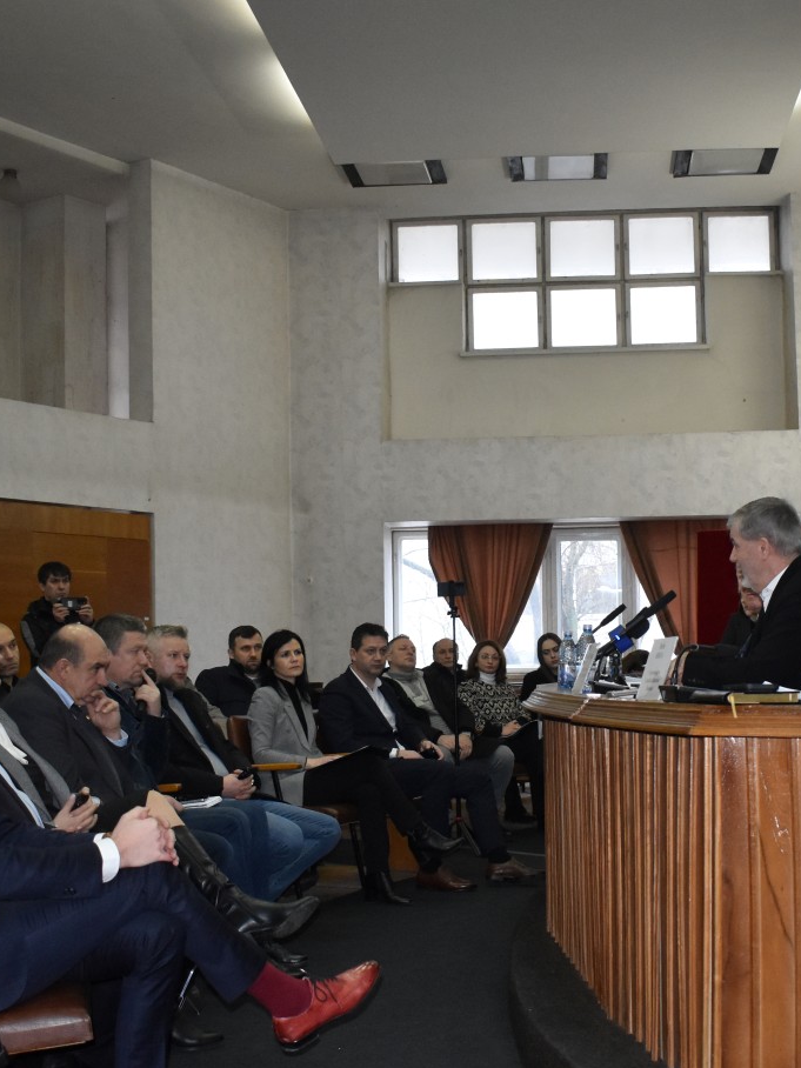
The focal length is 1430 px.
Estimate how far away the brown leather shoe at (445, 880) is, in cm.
645.0
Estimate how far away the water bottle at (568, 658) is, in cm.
495.0
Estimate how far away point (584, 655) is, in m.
4.367
